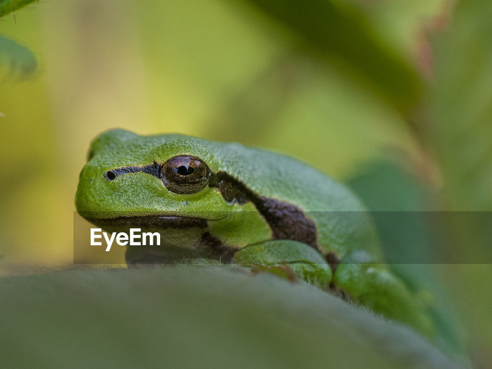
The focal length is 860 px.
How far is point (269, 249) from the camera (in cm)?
8.6
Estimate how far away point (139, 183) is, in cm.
8.2
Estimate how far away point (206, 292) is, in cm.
4.6
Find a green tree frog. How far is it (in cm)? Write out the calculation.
Pixel: (240, 214)
Opposite edges: (90, 160), (431, 322)
Size in pixels = √((431 − 90)² + (322 − 160)²) = 378 px
Physical size ≈ 3.8 cm
Depth = focal length × physical size ÷ size in pixels = 860 × 3.8 ÷ 378 = 8.6 cm
